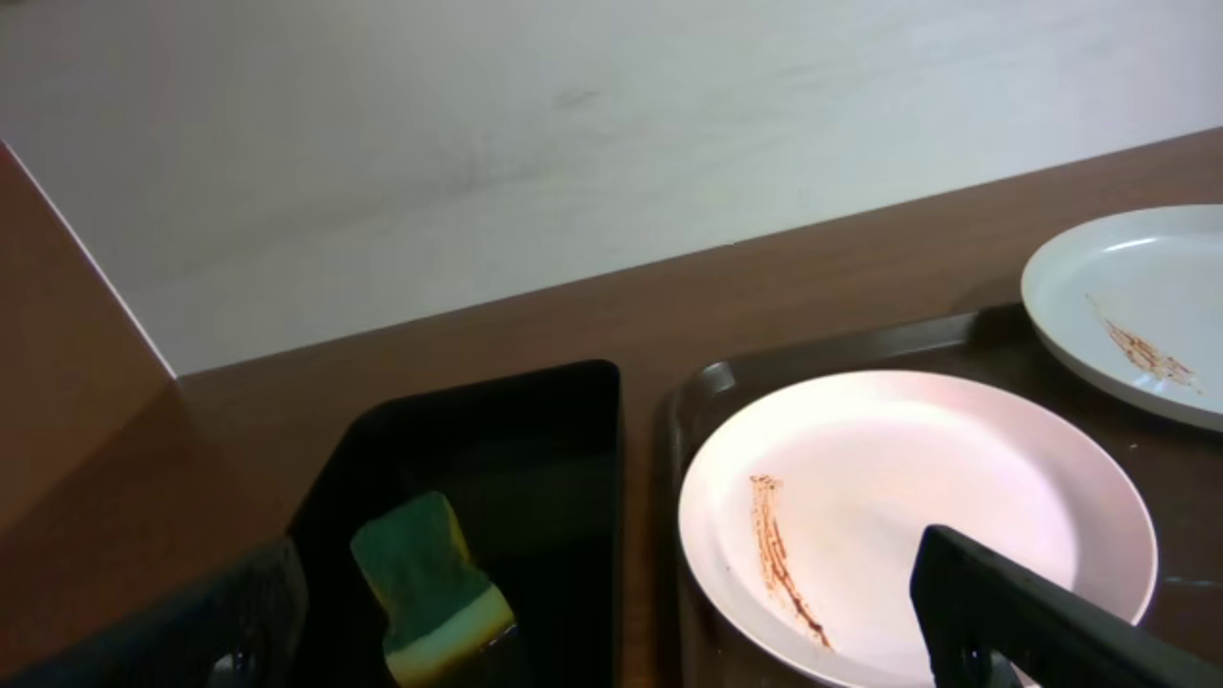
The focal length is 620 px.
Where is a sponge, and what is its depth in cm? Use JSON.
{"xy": [440, 599], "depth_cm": 28.4}
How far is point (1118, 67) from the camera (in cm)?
53.6
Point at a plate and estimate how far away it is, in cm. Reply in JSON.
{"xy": [872, 455], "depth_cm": 32.3}
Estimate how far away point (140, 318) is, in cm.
67.6
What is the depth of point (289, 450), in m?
0.50
